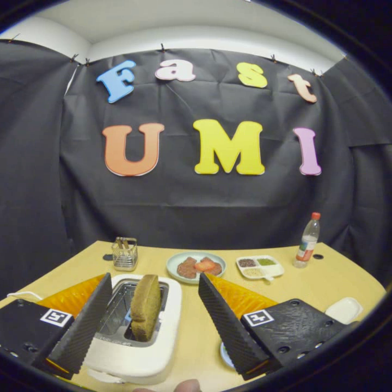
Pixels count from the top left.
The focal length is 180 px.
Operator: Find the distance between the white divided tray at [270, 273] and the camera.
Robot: The white divided tray at [270, 273] sits about 50.0 cm away.
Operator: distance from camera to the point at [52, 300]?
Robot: Approximately 5.9 cm.
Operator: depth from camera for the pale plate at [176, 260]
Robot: 59.6 cm.
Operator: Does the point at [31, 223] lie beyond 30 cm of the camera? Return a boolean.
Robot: True
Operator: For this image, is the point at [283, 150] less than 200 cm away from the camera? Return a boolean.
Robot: True
